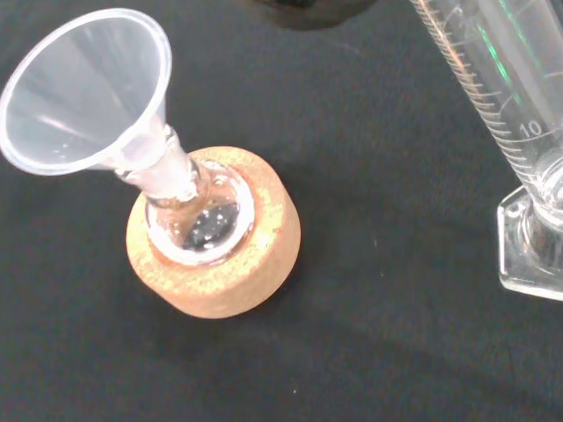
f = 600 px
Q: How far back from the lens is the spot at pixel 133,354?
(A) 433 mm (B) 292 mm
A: (B) 292 mm
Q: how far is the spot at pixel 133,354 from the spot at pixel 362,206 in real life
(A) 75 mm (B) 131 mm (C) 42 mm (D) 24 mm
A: (B) 131 mm
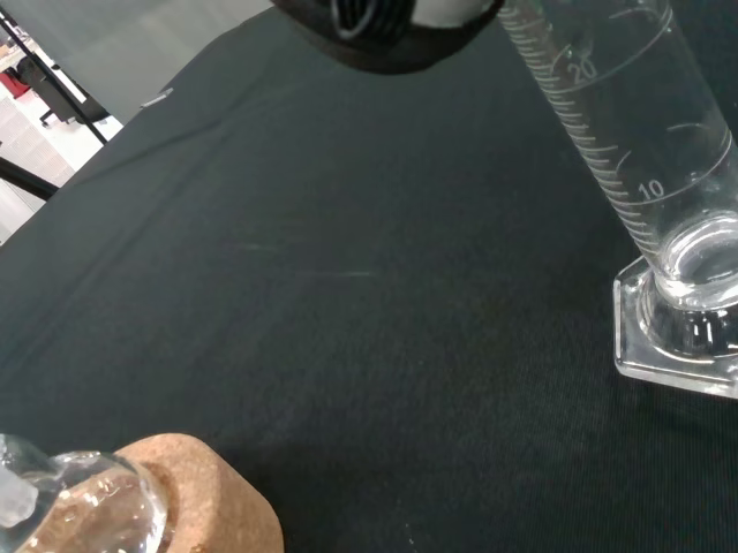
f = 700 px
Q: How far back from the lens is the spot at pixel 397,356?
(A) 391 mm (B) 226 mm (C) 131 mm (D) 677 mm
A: (B) 226 mm
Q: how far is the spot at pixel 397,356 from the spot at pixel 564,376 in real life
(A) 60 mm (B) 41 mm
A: (A) 60 mm
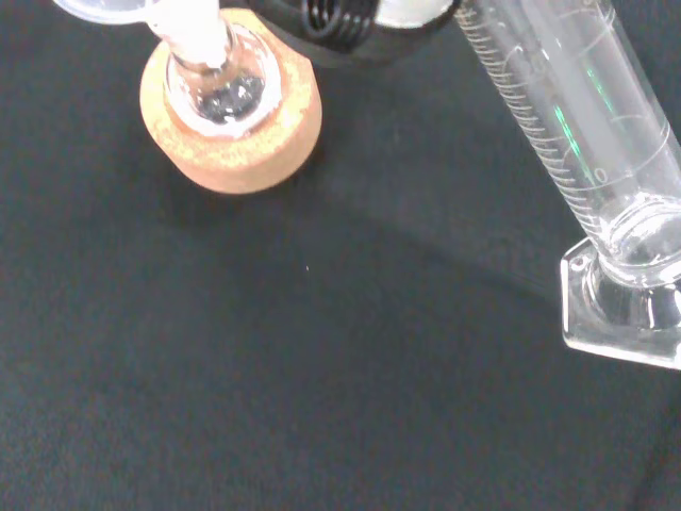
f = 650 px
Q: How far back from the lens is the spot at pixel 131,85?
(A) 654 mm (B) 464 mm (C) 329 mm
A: (C) 329 mm
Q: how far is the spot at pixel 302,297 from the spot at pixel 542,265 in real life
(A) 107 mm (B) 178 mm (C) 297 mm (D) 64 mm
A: (A) 107 mm
